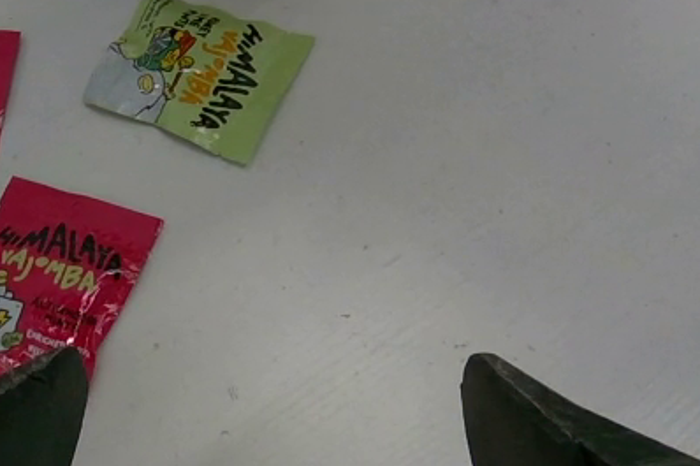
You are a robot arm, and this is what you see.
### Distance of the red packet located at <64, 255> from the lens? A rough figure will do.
14 in.

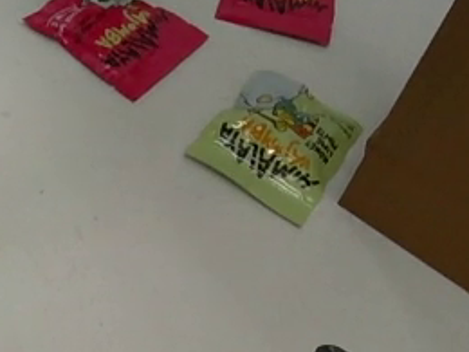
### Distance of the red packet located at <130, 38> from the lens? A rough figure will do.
20 in.

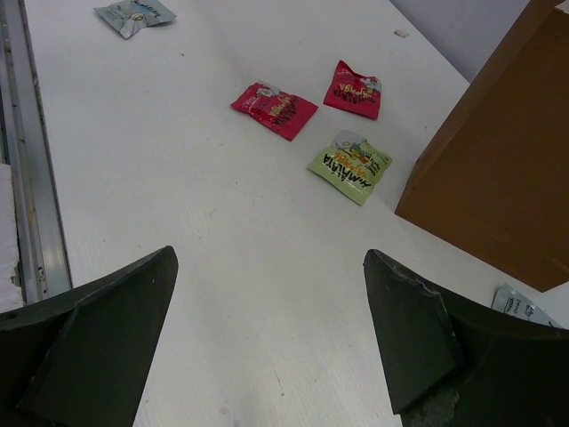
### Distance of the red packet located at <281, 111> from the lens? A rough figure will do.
20 in.

